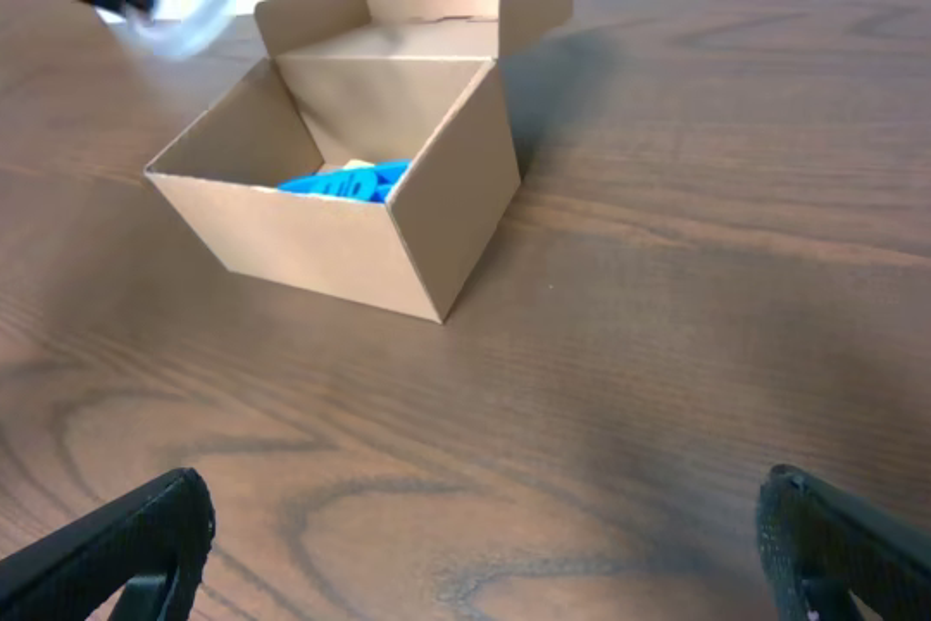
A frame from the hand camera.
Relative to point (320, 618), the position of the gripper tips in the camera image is higher.
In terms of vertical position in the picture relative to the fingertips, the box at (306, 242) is further up.
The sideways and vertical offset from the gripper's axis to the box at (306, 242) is 0.106 m to the left and 0.033 m down.
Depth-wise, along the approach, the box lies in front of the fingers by 0.250 m.
